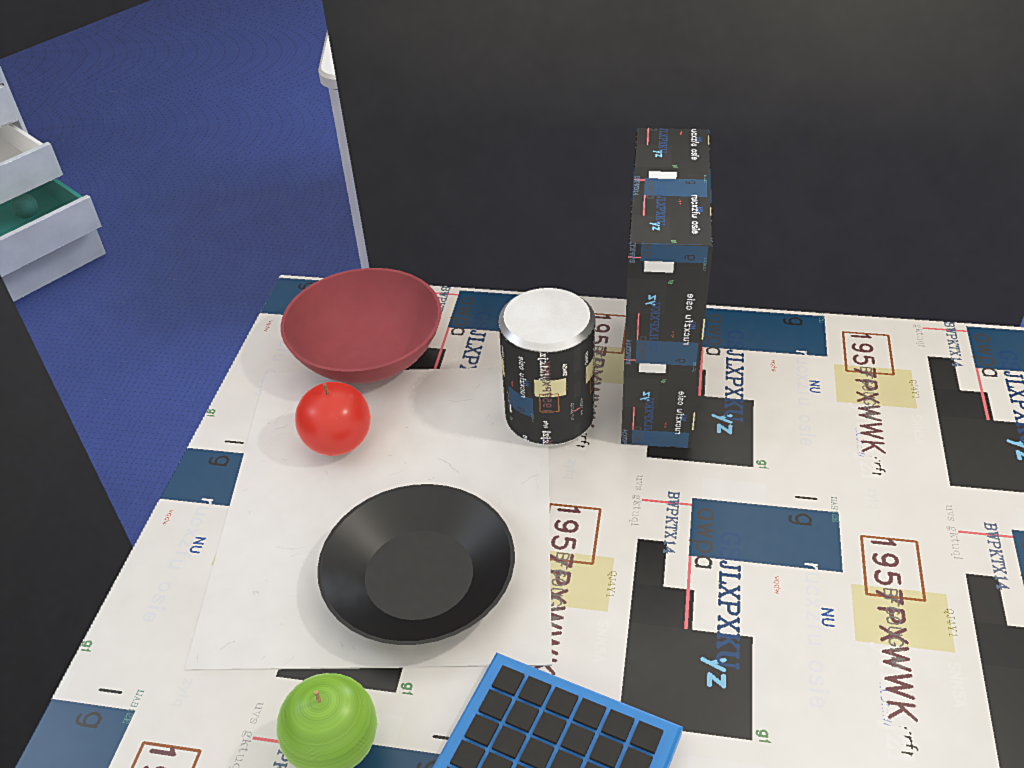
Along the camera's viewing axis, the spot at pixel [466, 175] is 122.6 cm out.
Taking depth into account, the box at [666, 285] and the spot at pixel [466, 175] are 56.1 cm apart.
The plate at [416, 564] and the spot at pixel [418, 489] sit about 6.0 cm from each other.
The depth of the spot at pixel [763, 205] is 118.5 cm.
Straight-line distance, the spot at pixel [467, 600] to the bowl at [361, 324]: 32.6 cm.
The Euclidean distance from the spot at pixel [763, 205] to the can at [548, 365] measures 52.5 cm.
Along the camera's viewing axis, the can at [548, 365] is 77.2 cm out.
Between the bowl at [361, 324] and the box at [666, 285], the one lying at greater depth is the bowl.
